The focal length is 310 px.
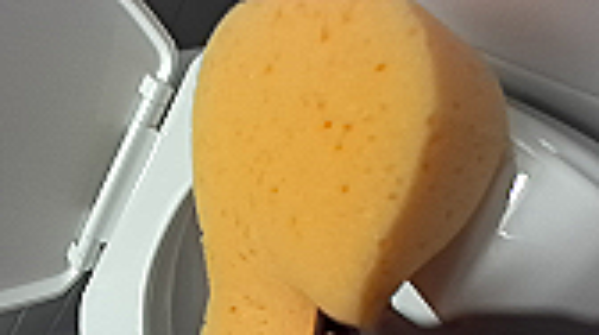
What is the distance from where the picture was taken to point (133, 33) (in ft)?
0.868

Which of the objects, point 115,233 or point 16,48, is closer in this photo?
point 16,48

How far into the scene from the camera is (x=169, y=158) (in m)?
0.282

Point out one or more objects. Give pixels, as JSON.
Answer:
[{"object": "sponge", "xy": [340, 162]}]

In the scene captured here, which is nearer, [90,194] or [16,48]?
[16,48]

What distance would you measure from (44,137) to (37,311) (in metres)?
0.681

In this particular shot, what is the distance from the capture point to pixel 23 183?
0.888ft

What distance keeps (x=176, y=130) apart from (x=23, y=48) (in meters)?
0.123

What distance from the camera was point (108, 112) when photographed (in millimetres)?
280

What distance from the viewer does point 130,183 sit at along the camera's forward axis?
0.981 ft

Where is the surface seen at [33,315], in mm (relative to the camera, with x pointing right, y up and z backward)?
(-592, -334, -709)

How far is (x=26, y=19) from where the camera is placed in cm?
22.6

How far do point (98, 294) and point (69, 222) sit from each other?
7.7 cm

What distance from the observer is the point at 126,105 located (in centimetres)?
28.5

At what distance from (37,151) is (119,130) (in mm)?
66

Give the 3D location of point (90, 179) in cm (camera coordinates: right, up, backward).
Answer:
(-19.2, -0.9, -29.7)

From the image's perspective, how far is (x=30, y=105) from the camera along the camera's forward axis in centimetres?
24.9

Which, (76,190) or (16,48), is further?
(76,190)
